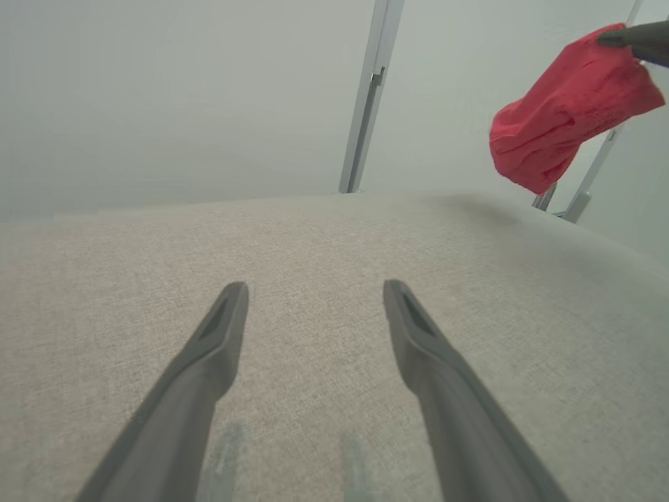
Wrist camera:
Compare the depth of the spot at pixel 449,26 and the spot at pixel 571,187. Which is farther? Reply in plain English.
=> For the spot at pixel 449,26 versus the spot at pixel 571,187, the deeper object is the spot at pixel 571,187.
Determine whether the spot at pixel 250,236 or the spot at pixel 243,52 is closer to the camera. Reply in plain English.
=> From the camera's viewpoint, the closer of the spot at pixel 250,236 and the spot at pixel 243,52 is the spot at pixel 250,236.
What is the distance between the spot at pixel 244,428 and the spot at pixel 250,236, measured point to point? Reply in plain English.
=> Measured in 3D, the distance from the spot at pixel 244,428 to the spot at pixel 250,236 is 6.6 inches.
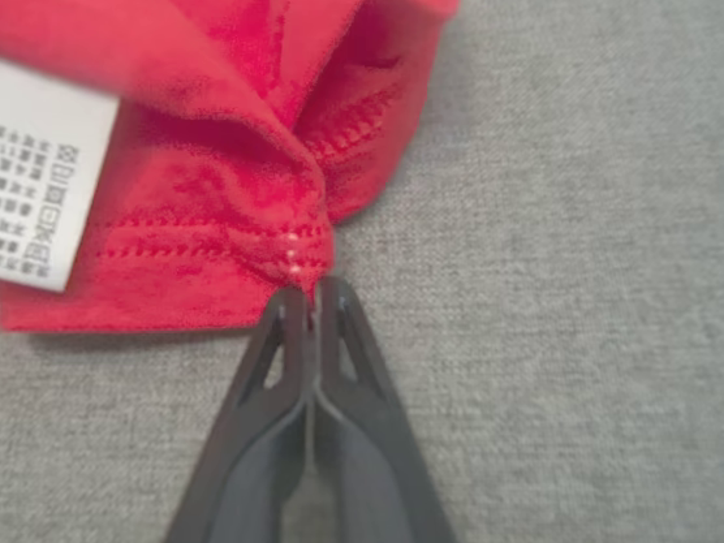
Compare the depth of the spot at pixel 369,434 and the spot at pixel 636,199. Which is farther? Reply in plain English.
=> For the spot at pixel 369,434 versus the spot at pixel 636,199, the deeper object is the spot at pixel 636,199.
What is the distance between the spot at pixel 284,158 and the spot at pixel 636,199, measured point to point? Reply in plain English.
=> Measured in 3D, the distance from the spot at pixel 284,158 to the spot at pixel 636,199 is 2.2 inches.
